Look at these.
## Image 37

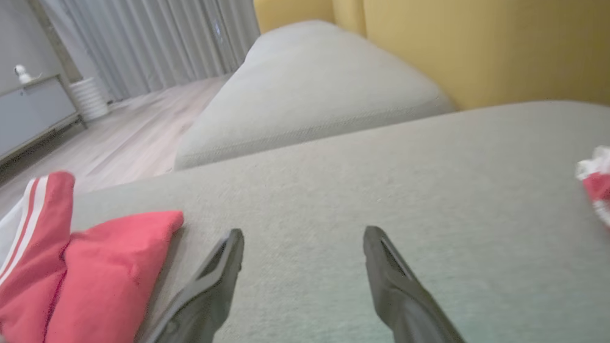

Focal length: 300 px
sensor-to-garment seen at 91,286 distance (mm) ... 167
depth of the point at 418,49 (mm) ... 790
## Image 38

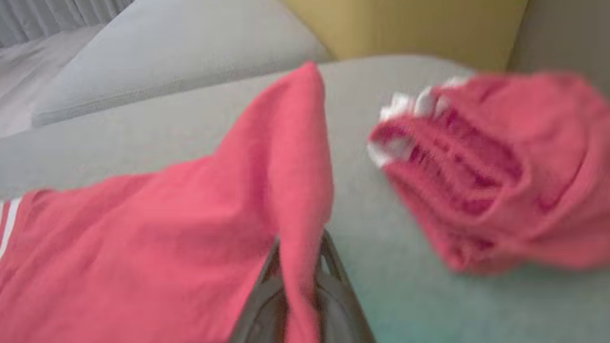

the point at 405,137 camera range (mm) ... 199
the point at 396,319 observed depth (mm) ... 129
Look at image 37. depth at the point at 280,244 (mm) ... 212
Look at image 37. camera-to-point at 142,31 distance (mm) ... 3281
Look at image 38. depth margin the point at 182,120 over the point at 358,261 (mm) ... 139
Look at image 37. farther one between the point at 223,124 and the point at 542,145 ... point at 223,124
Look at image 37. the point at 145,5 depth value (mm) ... 3169
